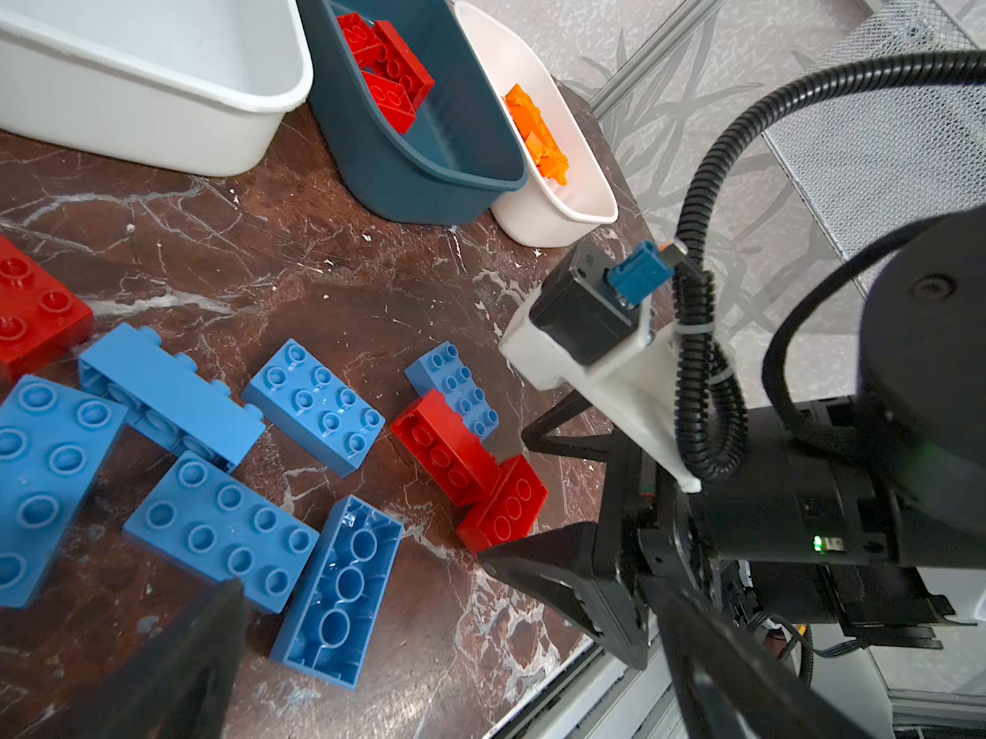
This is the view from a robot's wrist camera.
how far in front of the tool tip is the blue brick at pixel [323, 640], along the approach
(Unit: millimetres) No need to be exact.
40 millimeters.
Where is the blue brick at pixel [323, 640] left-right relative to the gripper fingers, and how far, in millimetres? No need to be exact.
Left by 49 millimeters.
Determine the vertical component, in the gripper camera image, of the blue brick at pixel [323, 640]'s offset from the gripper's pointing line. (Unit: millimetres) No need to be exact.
Down by 74 millimeters.
